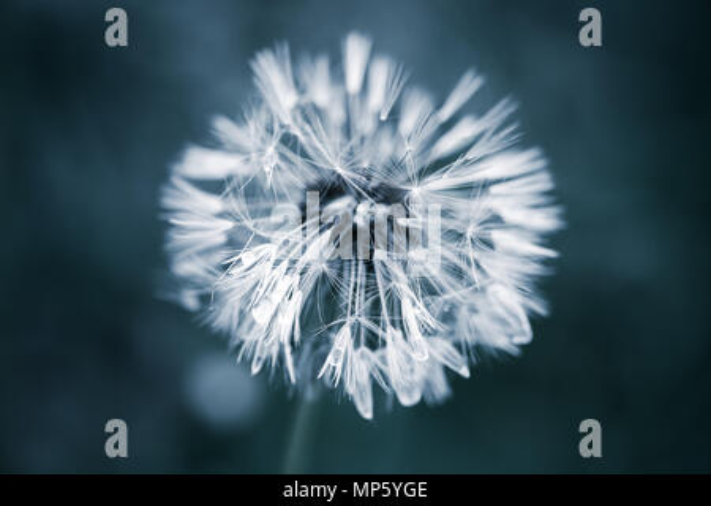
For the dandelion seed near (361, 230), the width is 3.9 cm.
